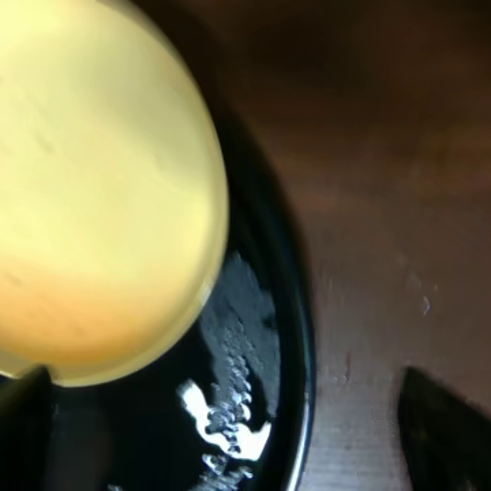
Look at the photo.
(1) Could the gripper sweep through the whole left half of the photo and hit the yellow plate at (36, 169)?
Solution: yes
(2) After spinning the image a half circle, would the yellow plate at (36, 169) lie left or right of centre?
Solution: right
